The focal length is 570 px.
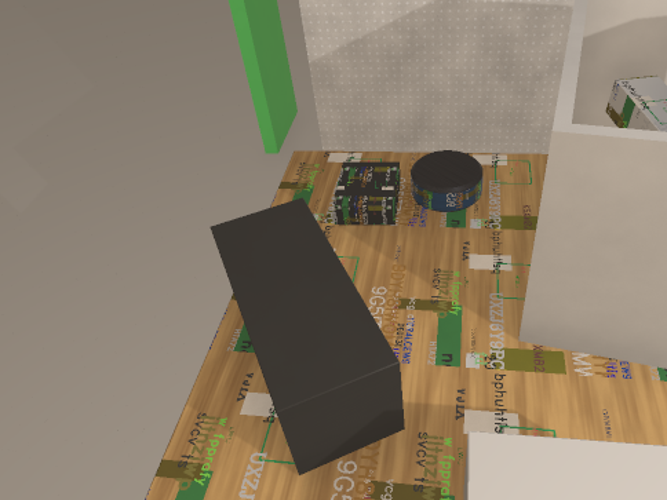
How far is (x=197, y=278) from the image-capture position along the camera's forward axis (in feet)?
6.02

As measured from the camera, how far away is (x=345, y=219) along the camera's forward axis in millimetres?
658

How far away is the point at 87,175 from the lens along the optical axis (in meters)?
2.36

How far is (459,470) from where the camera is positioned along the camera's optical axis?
430mm

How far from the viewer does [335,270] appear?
1.563ft

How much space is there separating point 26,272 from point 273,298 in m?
1.78

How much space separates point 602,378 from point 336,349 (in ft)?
0.78

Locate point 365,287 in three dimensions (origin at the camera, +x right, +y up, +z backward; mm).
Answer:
(34, -39, -587)

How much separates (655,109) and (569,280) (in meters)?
0.22

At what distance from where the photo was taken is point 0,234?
2136 millimetres

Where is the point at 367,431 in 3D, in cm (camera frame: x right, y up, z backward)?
(2.7, -14.2, -44.2)

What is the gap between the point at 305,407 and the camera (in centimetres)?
39.1

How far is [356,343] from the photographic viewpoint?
16.42 inches

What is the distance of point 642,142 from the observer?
348 mm

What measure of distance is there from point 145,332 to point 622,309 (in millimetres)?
1484

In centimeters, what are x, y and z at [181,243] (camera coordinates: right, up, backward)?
(-51.4, 2.2, -197.7)
